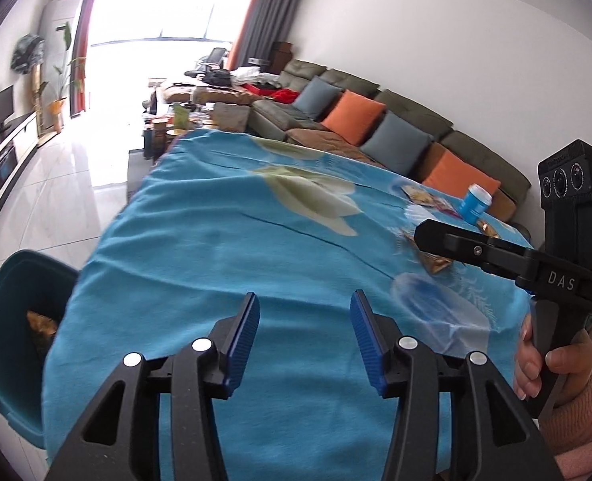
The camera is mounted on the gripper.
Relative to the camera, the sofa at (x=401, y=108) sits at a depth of 1.58 metres.
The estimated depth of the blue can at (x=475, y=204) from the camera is 0.41 metres.
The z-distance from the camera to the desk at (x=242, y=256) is 0.19 metres.
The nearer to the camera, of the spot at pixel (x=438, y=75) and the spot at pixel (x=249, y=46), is the spot at pixel (x=438, y=75).
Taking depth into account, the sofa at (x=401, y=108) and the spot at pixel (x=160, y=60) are 4.02 metres apart.
